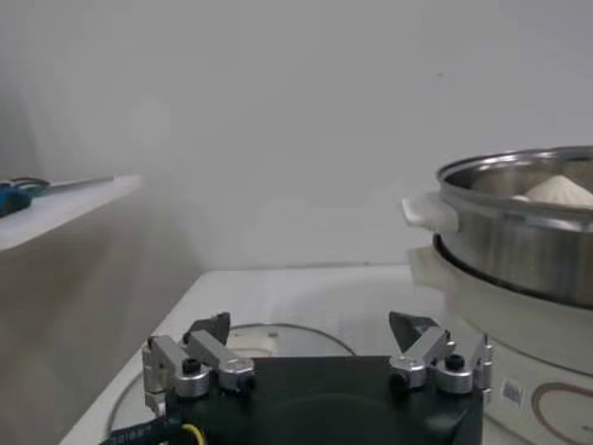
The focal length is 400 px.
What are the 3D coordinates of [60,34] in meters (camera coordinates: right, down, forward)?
(-0.419, -0.333, 0.694)

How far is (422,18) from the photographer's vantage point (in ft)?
2.05

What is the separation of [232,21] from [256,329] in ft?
1.63

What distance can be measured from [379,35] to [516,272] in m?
0.48

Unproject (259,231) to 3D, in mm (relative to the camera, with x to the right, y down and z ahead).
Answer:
(-72, 17, 760)

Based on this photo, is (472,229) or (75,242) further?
(75,242)

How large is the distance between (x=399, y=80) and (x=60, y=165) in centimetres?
65.0

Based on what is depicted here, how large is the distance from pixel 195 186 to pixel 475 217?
543 mm

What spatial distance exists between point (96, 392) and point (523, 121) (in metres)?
1.05

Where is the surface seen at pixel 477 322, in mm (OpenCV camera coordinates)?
(160, 88, 351)

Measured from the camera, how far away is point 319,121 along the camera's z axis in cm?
69.0

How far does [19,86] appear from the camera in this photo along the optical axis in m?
0.73

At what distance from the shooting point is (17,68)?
2.358ft

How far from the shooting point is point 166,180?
0.75 m

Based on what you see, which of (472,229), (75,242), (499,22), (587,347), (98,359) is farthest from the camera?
(98,359)

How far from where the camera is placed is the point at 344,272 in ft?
2.39

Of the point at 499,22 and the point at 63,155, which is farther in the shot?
the point at 63,155

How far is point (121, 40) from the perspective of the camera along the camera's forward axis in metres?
0.69

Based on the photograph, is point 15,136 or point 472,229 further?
point 15,136

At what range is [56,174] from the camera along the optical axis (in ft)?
2.52

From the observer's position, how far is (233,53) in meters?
0.67

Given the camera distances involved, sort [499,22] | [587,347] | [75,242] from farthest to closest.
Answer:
[75,242]
[499,22]
[587,347]

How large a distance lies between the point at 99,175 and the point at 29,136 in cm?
15.4
